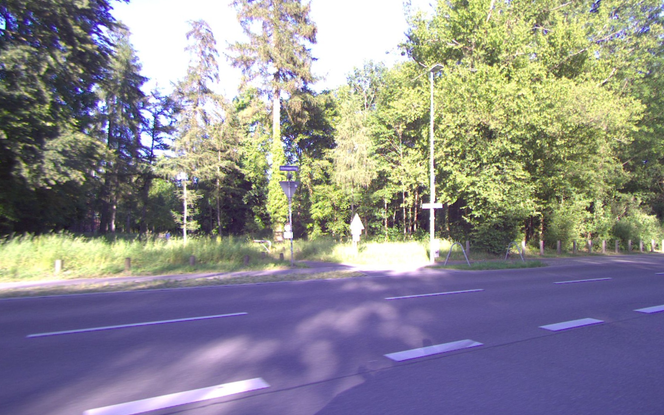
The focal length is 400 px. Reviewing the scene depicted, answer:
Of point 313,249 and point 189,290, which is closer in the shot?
point 189,290

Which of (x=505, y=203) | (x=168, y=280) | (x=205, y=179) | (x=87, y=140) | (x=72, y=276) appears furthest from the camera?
(x=205, y=179)

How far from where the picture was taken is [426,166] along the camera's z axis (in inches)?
801

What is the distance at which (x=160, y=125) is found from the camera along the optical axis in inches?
1135

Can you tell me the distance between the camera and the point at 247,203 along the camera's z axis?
60.6 meters

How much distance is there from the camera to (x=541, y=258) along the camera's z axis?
19.4 meters

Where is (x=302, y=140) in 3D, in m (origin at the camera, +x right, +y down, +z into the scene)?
(-3.49, -7.50, 46.74)

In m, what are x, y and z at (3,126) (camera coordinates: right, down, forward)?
(-11.56, -2.73, 14.02)

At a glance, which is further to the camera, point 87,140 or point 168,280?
point 87,140

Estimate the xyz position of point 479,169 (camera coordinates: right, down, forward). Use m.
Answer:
(7.47, -1.83, 20.38)

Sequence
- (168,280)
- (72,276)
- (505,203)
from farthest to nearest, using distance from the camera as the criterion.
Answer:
(505,203)
(72,276)
(168,280)

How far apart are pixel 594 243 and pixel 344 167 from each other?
1940cm

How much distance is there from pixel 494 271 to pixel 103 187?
52522mm

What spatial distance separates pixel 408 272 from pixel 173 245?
8.30m

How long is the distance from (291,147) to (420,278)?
103 ft

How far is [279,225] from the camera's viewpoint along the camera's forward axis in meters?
31.0

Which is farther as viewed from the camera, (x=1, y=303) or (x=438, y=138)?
(x=438, y=138)

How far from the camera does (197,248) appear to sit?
48.4 feet

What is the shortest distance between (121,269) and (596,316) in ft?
40.7

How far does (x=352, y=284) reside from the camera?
9.72 m

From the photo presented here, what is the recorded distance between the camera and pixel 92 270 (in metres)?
12.1

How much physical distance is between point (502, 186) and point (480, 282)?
10.2 metres

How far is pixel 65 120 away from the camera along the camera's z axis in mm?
17318
